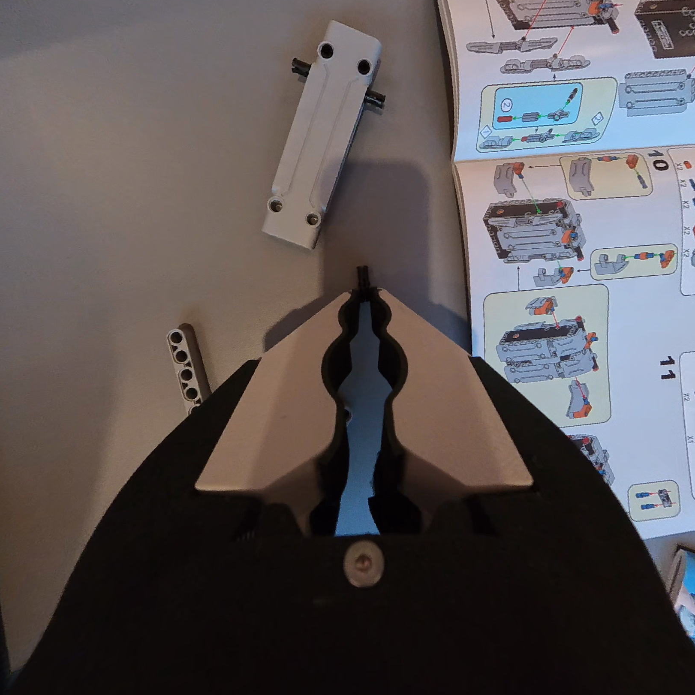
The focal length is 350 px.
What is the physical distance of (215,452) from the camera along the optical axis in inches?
2.92

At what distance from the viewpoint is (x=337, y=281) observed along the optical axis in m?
0.15

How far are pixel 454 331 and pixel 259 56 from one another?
15.0 cm

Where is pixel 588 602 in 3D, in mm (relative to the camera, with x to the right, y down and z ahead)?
(33, 34, 47)

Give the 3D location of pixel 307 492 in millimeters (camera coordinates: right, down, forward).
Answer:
(-8, 29, 73)

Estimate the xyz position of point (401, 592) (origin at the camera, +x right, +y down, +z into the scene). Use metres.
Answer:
(0.008, 0.033, 0.049)

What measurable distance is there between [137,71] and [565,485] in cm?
21.2

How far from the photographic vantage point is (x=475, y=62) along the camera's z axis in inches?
5.05

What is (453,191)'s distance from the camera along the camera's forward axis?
0.497ft

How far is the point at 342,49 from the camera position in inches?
5.17

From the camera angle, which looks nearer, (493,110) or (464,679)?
(464,679)

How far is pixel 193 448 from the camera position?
0.248ft

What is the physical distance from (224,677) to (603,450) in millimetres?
177

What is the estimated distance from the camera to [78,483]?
0.524 feet

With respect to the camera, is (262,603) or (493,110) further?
(493,110)

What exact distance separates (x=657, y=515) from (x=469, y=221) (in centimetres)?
16.5

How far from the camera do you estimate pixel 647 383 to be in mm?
156

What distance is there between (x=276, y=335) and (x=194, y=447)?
8.5 centimetres

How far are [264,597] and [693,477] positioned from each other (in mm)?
210

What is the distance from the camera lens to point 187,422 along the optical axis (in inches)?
3.20
